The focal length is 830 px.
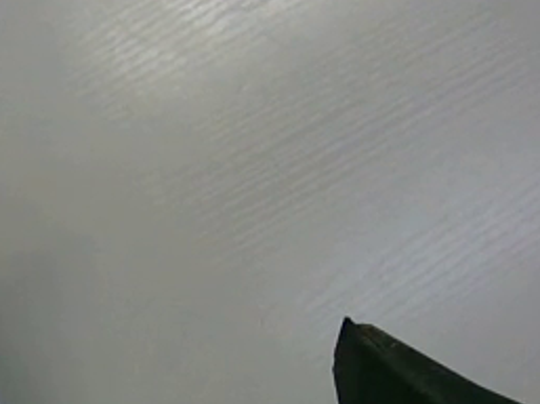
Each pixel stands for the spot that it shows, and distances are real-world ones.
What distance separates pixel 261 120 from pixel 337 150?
0.111 feet

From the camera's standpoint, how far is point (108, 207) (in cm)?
31.2

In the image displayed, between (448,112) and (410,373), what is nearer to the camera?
(410,373)

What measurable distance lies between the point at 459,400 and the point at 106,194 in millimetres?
223

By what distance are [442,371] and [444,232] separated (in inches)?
9.64

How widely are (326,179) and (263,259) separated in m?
0.041

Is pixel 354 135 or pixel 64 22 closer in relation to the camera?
pixel 64 22

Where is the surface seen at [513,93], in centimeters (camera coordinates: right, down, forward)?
(9.8, -4.4, 36.1)

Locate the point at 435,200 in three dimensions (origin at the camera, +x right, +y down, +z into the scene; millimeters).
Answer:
(67, 0, 357)

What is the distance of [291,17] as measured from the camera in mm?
325

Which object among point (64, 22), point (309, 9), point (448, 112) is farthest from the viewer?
point (448, 112)

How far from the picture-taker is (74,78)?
0.989 feet

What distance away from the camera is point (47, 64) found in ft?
0.976

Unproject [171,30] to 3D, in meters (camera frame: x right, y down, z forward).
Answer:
(-0.038, -0.064, 0.311)

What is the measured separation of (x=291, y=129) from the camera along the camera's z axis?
332 millimetres

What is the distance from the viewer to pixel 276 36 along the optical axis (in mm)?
325

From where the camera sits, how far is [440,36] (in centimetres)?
34.7

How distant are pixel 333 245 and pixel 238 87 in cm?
7.5

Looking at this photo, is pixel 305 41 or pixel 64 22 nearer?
pixel 64 22

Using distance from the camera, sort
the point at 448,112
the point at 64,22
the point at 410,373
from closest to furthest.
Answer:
the point at 410,373 → the point at 64,22 → the point at 448,112

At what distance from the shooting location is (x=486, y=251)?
368mm

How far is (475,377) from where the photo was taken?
0.375 m
